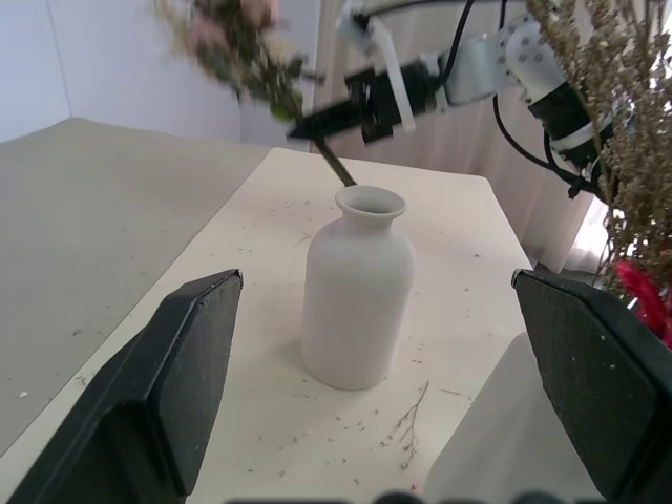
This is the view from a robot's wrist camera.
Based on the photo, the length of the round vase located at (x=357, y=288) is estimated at 14.8 cm.
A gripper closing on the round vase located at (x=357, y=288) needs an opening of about 6.9 cm.
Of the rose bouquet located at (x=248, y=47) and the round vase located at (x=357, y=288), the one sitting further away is the rose bouquet.
